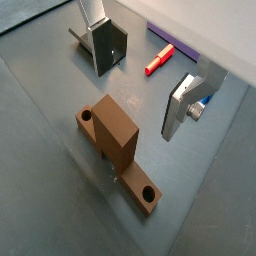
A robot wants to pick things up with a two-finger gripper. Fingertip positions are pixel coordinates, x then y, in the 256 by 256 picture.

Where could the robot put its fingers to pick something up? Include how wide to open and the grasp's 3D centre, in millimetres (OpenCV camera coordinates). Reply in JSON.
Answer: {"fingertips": [[99, 165], [130, 112]], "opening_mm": 80, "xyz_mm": [-13, 10, 224]}

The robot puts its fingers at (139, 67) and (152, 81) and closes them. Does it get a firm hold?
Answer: No

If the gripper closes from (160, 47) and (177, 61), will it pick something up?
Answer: Yes

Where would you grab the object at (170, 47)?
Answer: [[153, 56], [165, 68]]

